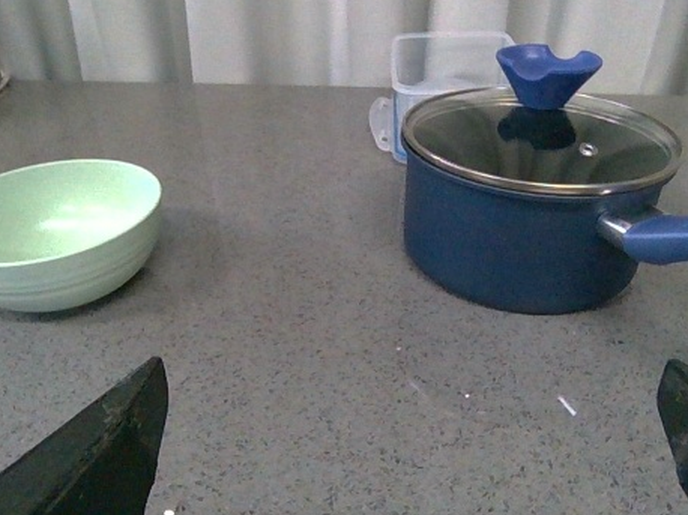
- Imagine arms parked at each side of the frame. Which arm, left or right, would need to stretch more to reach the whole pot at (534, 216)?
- left
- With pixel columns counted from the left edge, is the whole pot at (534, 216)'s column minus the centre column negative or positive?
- positive
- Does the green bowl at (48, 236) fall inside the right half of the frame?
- no
